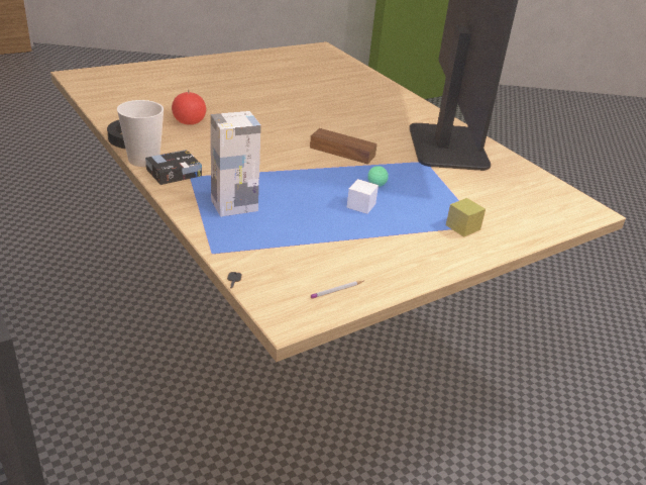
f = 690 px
Q1. Please tell me the depth of point (315, 274) as seen from the camera. Measure in m.
A1. Estimated at 1.17 m.

Q2. Give me the depth of the ball seen at (378, 176). Measure in m.
A2. The ball seen at (378, 176) sits about 1.41 m away.

Q3. Compared with the block seen at (343, 146), is point (141, 295) farther from the camera?
A3. yes

Q4. Between the cup seen at (141, 129) and point (573, 329), which is at greater depth?
A4. Point (573, 329) is farther.

Q5. I need the actual distance from the block seen at (343, 146) to the box seen at (174, 167), not the on-screen one. Measure in m.
A5. Around 0.38 m, point to point.

Q6. What is the distance between the ball seen at (378, 176) and the cup seen at (141, 129), measured point to point? Measure in m.
A6. About 0.48 m, straight-line.

Q7. How much farther than point (172, 166) is point (129, 193) from the camera? Measure in m.
A7. Point (129, 193) is farther by 1.18 m.

